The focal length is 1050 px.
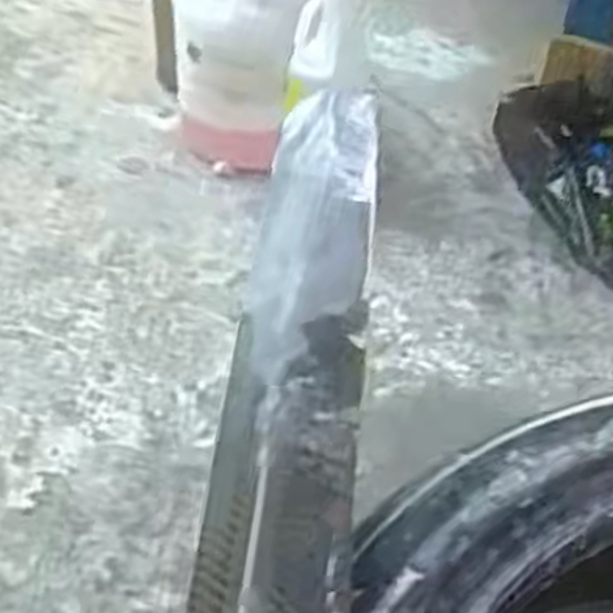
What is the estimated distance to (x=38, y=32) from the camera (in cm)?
148.3

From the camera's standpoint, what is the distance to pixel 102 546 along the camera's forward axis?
0.792 metres

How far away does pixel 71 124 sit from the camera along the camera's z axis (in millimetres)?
1315

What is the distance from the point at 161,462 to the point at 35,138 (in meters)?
0.536

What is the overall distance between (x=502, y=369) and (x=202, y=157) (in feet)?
1.540

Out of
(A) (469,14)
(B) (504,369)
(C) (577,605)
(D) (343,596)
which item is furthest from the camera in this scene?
(A) (469,14)

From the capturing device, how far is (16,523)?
0.807m

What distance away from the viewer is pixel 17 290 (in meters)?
1.036

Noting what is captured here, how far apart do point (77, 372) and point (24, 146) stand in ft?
1.273

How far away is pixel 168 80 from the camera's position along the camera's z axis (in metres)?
1.365

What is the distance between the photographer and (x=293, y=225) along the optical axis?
677mm

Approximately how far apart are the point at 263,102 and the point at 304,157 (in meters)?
0.429

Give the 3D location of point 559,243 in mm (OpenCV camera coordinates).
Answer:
(272, -69, 1122)

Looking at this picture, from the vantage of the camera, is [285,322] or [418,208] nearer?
[285,322]

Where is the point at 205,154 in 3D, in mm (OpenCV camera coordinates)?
(-117, -179, 1273)

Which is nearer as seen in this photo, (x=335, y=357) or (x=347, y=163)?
(x=335, y=357)

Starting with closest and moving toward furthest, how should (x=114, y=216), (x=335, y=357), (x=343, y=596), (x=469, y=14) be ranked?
(x=343, y=596), (x=335, y=357), (x=114, y=216), (x=469, y=14)

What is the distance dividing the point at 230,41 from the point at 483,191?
0.325 metres

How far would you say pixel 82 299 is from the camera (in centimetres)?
102.7

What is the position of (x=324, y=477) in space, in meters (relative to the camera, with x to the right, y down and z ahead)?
(0.009, 0.083, 0.508)

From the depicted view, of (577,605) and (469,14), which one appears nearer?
(577,605)

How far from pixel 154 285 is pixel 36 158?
257mm

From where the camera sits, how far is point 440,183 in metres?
1.230
